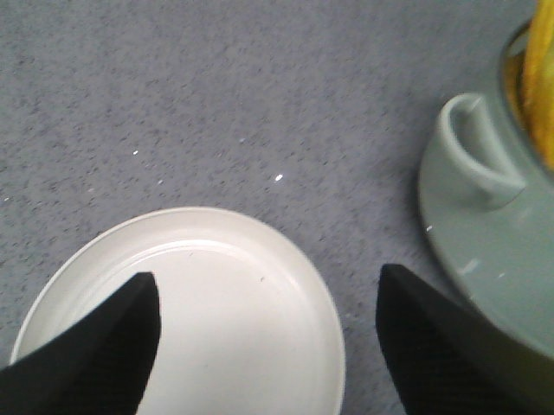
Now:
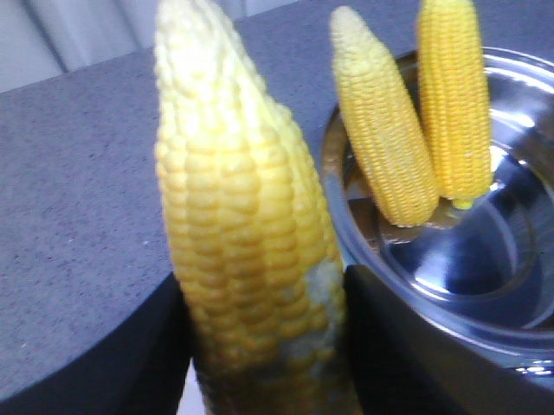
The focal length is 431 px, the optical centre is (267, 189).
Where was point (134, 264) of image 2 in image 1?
[229, 155]
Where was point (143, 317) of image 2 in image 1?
on the gripper
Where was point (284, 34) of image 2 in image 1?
[418, 16]
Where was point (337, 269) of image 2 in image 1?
moved
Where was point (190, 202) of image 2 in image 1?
moved
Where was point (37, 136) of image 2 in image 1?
[161, 22]
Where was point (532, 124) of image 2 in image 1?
out of view
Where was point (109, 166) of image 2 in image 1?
[224, 67]
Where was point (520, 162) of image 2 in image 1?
out of view
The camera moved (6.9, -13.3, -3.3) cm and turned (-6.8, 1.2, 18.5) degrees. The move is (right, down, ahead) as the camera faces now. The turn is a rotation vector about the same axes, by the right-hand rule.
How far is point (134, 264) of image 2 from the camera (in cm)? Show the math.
Match in image 1: (229, 155)
Lens distortion: small
Corrected for the turn = (229, 155) rotated by (6.8, -1.2, -18.5) degrees = (202, 119)
Disparity in y = 119 - 264 = -145 px
Pixels from centre = 119 - 189 = -70 px
Depth = (focal length · move down - pixels from centre · move ahead) / disparity = (431 · (-13.3) - (-70) · (-3.3)) / (-145) = (-5732.3 - 231) / (-145) = -5963.3 / (-145) = 41.1 cm
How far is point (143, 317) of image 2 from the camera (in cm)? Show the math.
Match in image 1: it moves with the camera, so can't triangulate
Estimated depth ≈ 9.0 cm
